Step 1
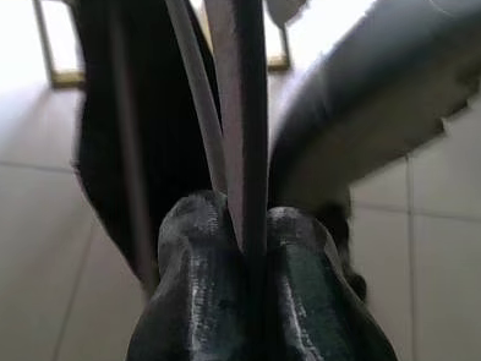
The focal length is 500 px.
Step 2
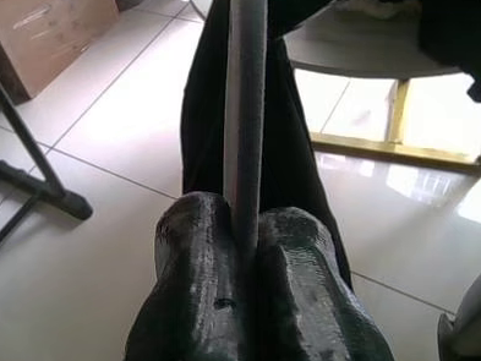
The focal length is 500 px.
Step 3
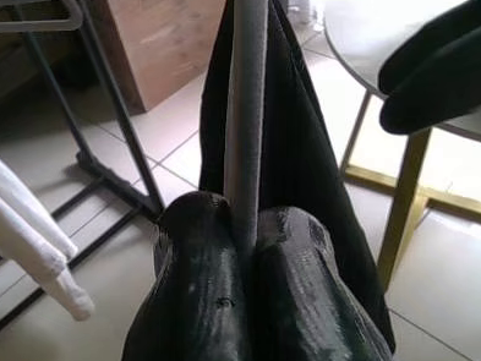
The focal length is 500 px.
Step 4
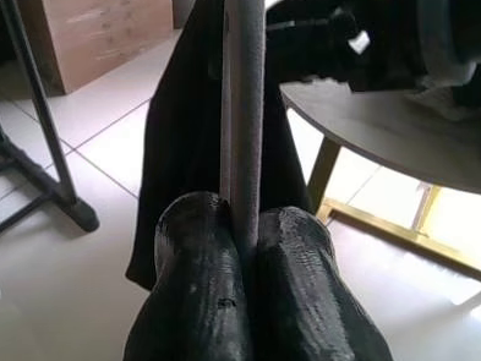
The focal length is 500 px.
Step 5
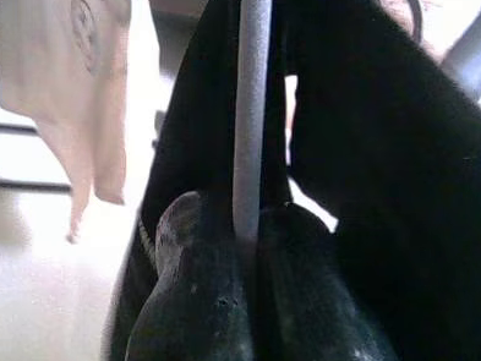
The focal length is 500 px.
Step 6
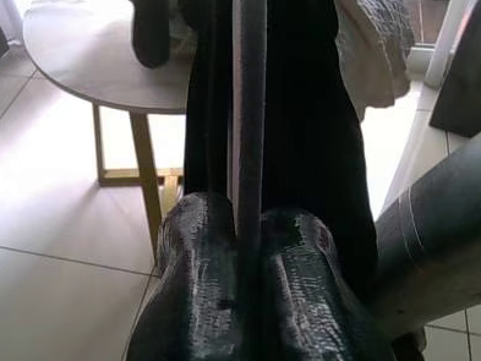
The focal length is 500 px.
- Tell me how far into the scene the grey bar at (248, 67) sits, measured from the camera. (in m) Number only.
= 0.083
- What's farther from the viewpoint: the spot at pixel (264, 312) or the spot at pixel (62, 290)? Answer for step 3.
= spot at pixel (62, 290)
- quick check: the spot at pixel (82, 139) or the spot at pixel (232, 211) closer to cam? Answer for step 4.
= spot at pixel (232, 211)
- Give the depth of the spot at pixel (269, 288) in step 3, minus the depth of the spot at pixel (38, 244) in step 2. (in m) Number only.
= -0.843
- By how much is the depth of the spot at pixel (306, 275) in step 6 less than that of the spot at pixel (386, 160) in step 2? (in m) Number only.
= 0.974
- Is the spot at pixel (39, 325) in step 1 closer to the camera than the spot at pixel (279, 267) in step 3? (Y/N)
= N
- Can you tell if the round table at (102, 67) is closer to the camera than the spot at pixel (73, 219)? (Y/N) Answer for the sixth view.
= Y
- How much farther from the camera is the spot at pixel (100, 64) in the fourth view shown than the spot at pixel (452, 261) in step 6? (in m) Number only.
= 0.820
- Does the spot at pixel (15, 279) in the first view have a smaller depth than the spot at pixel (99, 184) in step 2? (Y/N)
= Y
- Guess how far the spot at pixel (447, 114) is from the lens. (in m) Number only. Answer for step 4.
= 0.587
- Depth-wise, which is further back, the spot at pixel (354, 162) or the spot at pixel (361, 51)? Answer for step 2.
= spot at pixel (354, 162)
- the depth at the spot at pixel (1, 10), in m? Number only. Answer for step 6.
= 1.310
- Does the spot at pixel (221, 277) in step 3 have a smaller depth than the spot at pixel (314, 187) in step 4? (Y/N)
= Y
